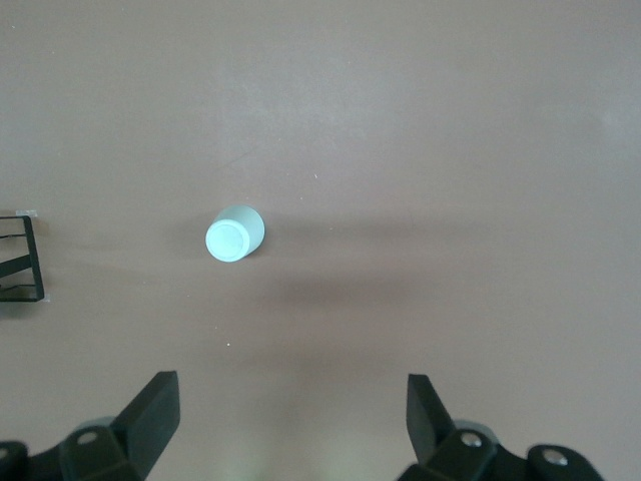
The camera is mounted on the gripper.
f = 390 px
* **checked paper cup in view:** False.
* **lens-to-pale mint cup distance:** 48.9 cm.
